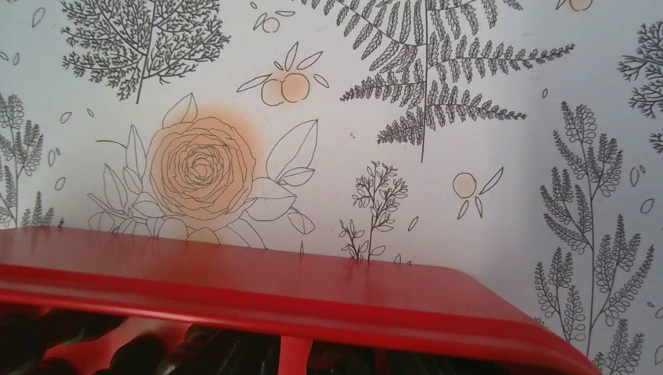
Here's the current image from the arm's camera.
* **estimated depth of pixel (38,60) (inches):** 4.9
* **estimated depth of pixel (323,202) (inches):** 4.5
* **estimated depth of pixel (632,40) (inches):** 4.3
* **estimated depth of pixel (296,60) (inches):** 4.6
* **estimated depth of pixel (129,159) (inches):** 4.8
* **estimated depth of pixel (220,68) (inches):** 4.7
